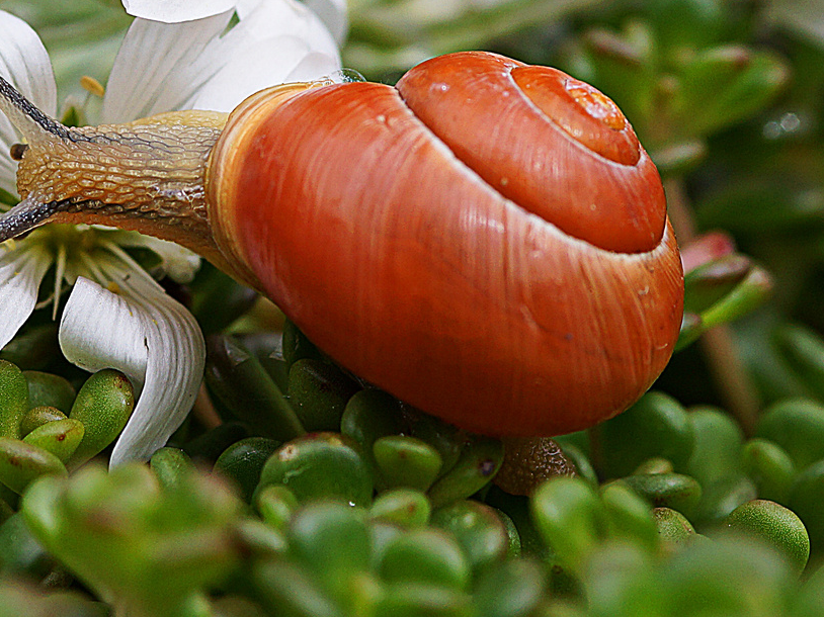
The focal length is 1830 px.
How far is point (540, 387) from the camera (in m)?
0.069
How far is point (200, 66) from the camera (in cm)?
7.9
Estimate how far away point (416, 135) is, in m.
0.071
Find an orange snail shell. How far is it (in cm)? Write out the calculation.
Location: (459, 239)
Opposite edges: (218, 144), (678, 324)
Size in the image = √((678 − 218)² + (324 − 144)²) = 494 px
Real size ≈ 1.9 cm
Distance from the camera = focal length × real size ÷ size in the image = 1830 × 1.9 ÷ 494 = 7.0 cm
